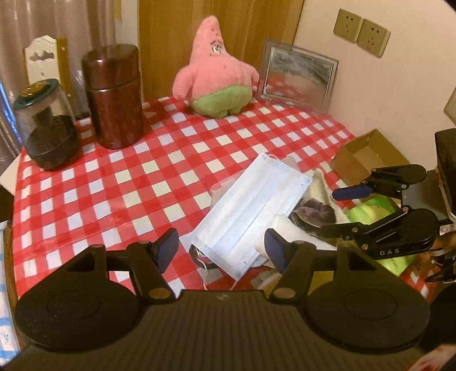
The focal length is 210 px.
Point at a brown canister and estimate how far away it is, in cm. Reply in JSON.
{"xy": [114, 97], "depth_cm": 32.5}
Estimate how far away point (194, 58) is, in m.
0.429
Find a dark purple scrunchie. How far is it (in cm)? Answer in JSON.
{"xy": [313, 213], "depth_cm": 24.8}
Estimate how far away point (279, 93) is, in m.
0.546
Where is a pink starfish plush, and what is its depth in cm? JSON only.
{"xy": [217, 74], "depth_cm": 40.8}
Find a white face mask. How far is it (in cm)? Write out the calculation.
Pixel: (251, 211)
Edges: (212, 260), (289, 165)
Apparent span = √((289 - 212)² + (260 - 165)²) = 122 px
Physical span ≈ 17.5 cm
Distance from the camera = focal length × physical span / apparent span = 210 × 17.5 / 122 = 30.1 cm
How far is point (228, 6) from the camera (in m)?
0.409
